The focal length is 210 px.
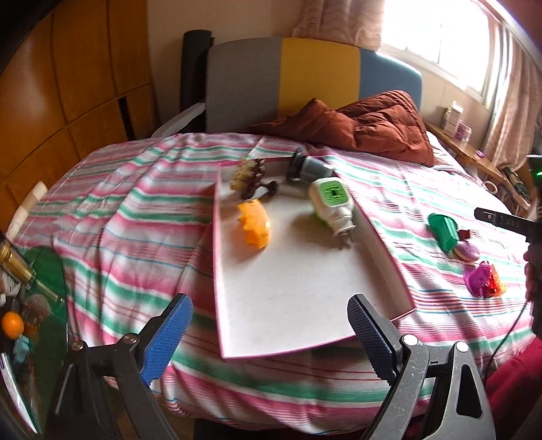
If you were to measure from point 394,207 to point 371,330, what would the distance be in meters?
0.31

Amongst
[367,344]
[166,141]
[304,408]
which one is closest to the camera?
[367,344]

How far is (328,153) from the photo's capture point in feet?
1.36

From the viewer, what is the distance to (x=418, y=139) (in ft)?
1.46

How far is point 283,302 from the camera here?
0.671 ft

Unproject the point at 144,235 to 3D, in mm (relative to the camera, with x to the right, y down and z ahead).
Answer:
(-185, -1, 270)

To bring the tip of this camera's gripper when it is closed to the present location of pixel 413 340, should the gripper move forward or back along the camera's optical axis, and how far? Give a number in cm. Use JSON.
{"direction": "back", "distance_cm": 6.7}

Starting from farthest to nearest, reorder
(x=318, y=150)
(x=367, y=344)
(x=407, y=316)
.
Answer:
(x=318, y=150)
(x=407, y=316)
(x=367, y=344)

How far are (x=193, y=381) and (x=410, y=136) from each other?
718mm

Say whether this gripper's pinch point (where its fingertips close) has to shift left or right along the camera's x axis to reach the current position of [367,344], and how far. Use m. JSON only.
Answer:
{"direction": "right", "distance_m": 0.047}

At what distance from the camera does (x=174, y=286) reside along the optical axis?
0.698 feet

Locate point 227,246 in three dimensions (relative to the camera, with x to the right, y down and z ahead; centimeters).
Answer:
(-5.1, 1.3, 25.0)

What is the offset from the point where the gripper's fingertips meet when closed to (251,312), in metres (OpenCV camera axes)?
(-0.017, 0.041, 0.066)

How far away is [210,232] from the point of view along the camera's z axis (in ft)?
0.86

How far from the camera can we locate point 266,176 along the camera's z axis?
13.92 inches

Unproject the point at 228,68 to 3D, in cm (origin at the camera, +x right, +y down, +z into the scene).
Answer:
(-20.1, -82.1, 76.1)

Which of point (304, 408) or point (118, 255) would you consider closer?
point (304, 408)

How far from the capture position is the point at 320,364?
0.539ft

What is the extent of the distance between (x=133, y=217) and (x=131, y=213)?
13 mm

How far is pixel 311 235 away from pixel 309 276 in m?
0.06

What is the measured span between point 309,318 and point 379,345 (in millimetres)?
127

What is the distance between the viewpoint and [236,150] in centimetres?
42.9

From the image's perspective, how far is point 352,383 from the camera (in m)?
0.15

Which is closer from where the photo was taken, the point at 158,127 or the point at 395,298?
the point at 395,298

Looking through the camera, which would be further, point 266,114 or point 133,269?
point 266,114

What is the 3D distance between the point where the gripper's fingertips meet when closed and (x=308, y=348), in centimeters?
6.7

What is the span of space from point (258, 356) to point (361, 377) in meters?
0.10
